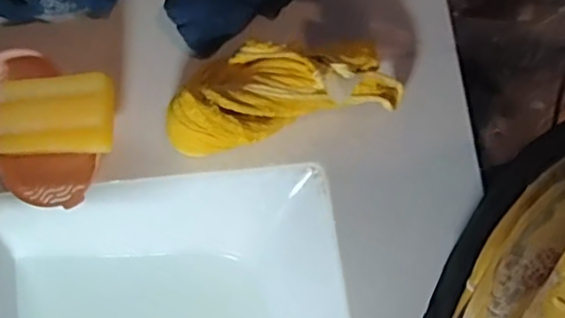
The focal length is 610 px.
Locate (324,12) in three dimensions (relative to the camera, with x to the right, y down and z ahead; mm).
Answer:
(38, -137, 595)

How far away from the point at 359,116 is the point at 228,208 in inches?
5.88

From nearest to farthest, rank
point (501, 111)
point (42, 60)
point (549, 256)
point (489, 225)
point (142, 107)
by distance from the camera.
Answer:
point (549, 256) < point (489, 225) < point (42, 60) < point (142, 107) < point (501, 111)

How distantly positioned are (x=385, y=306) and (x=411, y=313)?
22 millimetres

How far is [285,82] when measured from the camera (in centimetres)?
51.5

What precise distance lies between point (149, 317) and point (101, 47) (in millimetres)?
281

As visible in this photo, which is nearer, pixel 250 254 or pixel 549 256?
pixel 549 256

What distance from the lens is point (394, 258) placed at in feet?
1.81

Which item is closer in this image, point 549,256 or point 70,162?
point 549,256

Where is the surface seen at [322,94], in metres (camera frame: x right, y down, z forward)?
(0.032, -0.053, 0.519)

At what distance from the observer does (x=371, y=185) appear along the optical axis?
1.854 ft

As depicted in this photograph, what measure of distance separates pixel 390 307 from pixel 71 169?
30.8cm

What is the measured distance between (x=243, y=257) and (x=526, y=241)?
0.31 metres

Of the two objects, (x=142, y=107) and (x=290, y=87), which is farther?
(x=142, y=107)

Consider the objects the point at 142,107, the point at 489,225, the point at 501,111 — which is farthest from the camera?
the point at 501,111

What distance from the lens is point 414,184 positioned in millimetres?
568

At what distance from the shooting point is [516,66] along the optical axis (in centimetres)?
70.9

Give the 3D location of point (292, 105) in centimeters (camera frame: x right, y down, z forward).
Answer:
(0.8, -4.4, 51.5)

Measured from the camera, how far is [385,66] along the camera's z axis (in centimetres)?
58.2

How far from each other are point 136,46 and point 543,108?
443 mm

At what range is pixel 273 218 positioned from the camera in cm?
59.2

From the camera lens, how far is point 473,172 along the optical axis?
22.38 inches

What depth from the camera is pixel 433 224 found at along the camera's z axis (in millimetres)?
562
